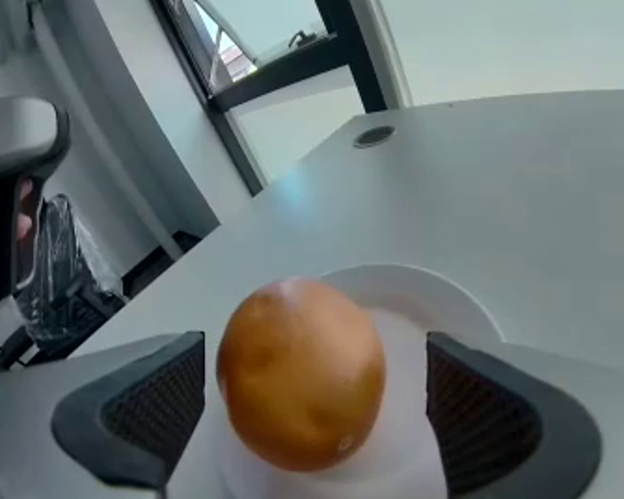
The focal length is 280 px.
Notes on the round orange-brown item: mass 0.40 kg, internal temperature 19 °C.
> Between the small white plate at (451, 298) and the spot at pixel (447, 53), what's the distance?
71.1 centimetres
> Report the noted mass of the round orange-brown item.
The noted mass of the round orange-brown item is 0.40 kg.
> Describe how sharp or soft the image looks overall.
The image looks somewhat soft, with little fine detail.
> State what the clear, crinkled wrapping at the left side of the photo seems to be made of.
The clear, crinkled wrapping seems to be made of thin plastic.
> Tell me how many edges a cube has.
A cube has 12 edges.
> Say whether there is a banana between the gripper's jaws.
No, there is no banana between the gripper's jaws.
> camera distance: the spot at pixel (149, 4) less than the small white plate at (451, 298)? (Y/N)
N
